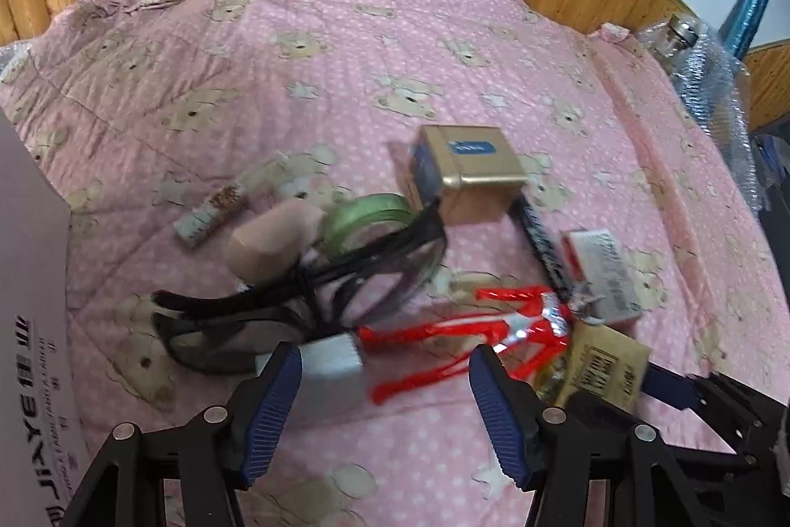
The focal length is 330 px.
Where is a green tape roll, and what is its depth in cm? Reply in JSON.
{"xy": [356, 223], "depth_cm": 15.5}
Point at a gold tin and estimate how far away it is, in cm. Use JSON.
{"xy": [470, 167], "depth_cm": 16.5}
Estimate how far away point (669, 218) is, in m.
0.245
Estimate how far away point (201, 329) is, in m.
0.114
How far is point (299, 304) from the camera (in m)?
0.141
